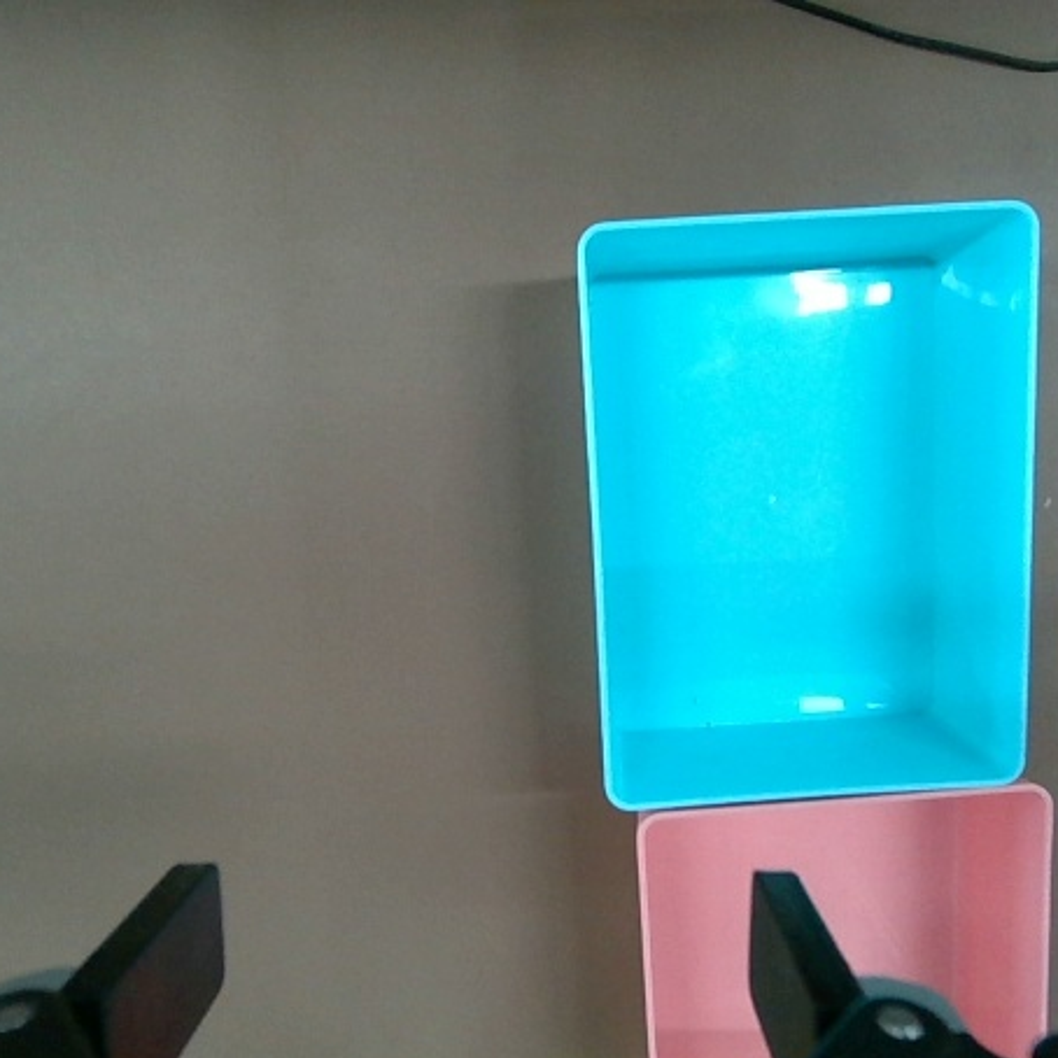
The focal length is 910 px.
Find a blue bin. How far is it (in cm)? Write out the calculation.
Location: (809, 383)
Endpoints: (593, 516), (1031, 494)
Apparent span = √((1031 - 593)² + (516 - 494)²) = 439 px
Physical span ≈ 25.2 cm
Depth = focal length × physical span / apparent span = 910 × 25.2 / 439 = 52.2 cm
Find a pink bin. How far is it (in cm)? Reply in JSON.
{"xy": [928, 884], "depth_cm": 62.0}
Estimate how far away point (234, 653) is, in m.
0.592
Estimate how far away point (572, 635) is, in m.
0.594
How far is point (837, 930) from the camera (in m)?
0.625
